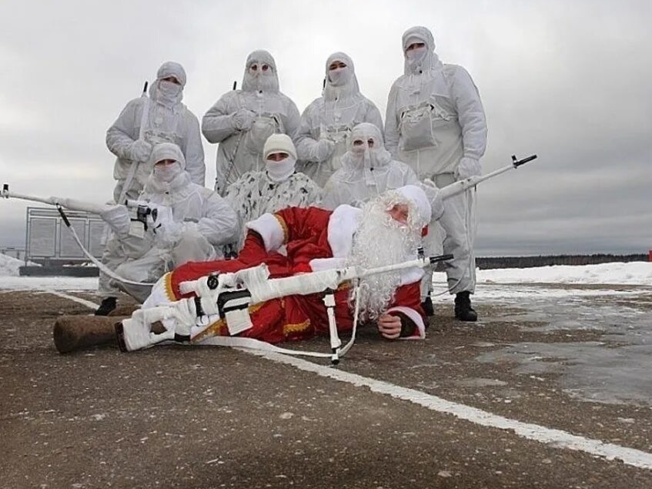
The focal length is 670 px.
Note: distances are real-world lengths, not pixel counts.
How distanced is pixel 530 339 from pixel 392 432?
252 cm

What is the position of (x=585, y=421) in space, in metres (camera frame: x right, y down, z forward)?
(0.87, 0.59, 2.23)

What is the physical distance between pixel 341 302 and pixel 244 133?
3.25m

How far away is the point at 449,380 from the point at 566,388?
48cm

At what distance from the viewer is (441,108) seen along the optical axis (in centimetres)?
590

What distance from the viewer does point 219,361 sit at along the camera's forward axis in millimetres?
3383

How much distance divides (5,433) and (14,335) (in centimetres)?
263

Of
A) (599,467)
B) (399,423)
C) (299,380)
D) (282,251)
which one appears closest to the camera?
(599,467)

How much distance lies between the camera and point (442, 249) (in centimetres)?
579

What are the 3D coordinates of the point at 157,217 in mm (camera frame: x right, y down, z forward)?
(-1332, -214, 5275)

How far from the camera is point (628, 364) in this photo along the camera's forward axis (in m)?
3.37

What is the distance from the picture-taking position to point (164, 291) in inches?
154

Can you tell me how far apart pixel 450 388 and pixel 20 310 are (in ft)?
17.2

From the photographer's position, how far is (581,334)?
15.1ft

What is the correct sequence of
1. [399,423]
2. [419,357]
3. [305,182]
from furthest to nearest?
[305,182] > [419,357] > [399,423]

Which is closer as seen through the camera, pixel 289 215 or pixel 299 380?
pixel 299 380

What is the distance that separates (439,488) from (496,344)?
8.45 ft

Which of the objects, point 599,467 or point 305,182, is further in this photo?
point 305,182

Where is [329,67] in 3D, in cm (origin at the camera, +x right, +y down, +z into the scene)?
(3, -175, 656)

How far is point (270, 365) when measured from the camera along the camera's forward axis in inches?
129

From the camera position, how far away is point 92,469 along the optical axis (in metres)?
1.79

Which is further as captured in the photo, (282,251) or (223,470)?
(282,251)

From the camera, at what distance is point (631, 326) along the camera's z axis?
5119 millimetres
